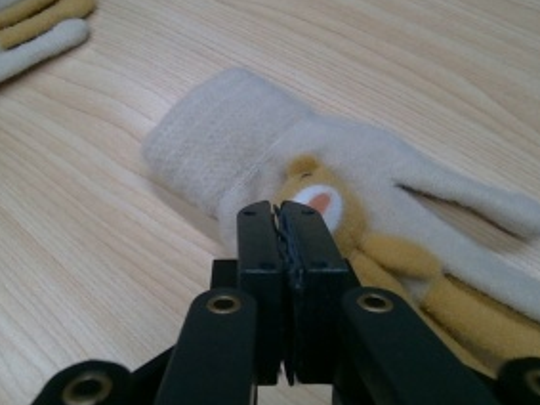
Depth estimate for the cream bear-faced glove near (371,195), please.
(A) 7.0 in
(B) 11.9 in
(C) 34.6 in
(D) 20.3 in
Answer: A
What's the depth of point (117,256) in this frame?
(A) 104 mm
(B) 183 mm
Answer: B
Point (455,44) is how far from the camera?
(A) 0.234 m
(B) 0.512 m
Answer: A
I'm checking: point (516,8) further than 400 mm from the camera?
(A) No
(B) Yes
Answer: A
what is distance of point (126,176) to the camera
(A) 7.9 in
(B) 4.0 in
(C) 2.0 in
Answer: A
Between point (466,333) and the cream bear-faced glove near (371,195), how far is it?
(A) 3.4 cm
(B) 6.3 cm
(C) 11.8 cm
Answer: B
